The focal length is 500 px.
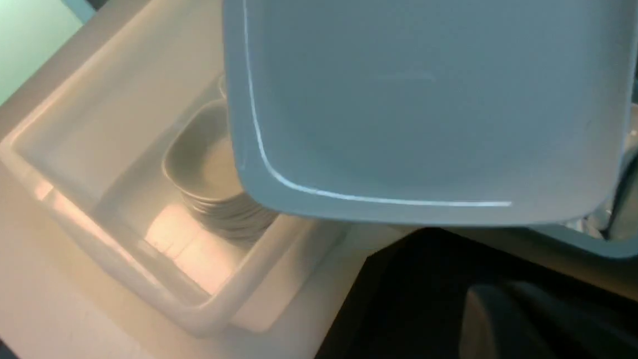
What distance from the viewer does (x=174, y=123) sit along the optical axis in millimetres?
751

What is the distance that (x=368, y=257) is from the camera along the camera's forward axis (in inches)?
21.08

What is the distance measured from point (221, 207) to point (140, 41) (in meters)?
0.298

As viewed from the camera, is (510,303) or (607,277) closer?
(510,303)

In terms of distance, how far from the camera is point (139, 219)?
687mm

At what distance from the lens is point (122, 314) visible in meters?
0.609

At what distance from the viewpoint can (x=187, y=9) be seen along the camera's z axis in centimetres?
70.2

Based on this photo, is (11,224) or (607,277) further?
(11,224)

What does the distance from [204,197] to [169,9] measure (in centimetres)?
31.5

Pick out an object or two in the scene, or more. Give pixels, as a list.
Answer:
- tray [426,122]
- plate [429,93]

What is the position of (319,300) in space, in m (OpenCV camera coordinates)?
(0.001, 0.131, 0.544)

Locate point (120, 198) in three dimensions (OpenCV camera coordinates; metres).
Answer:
(-0.280, 0.027, 0.710)

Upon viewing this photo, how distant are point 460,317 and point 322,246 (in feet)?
0.534

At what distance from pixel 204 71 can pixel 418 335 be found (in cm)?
49.2

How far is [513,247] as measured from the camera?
0.508 metres

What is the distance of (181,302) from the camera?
0.430 metres

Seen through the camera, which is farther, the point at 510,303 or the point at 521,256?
the point at 521,256

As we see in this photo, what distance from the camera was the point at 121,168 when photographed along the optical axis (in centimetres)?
71.2
